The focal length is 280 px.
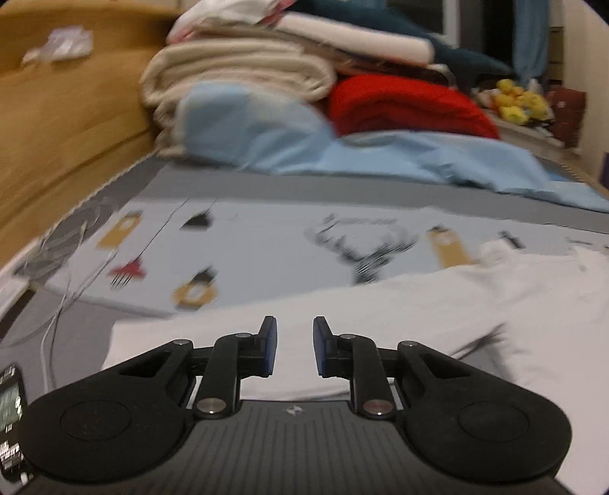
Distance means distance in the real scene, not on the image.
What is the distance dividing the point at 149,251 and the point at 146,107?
2.279 feet

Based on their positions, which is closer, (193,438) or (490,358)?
(193,438)

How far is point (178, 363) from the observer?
0.078 meters

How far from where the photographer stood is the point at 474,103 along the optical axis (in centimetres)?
65.4

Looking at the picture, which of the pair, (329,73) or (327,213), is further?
(329,73)

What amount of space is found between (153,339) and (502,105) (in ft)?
5.689

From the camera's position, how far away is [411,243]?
43.0 centimetres

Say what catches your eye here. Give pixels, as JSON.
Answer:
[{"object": "wooden-framed bed", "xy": [69, 114]}]

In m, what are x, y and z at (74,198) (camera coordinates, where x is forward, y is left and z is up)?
(0.569, 0.589, 0.150)

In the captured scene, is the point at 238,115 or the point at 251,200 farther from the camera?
the point at 238,115

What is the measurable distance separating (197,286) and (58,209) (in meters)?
0.520

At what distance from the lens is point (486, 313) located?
11.94 inches

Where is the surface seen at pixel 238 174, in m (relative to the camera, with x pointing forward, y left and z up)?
(0.666, 0.145, 0.195)

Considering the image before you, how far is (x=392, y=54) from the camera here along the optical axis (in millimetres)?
642

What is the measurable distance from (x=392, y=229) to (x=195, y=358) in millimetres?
427

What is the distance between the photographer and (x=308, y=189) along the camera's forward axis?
0.592m

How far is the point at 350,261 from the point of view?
394 mm

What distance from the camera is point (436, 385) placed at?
0.064 metres
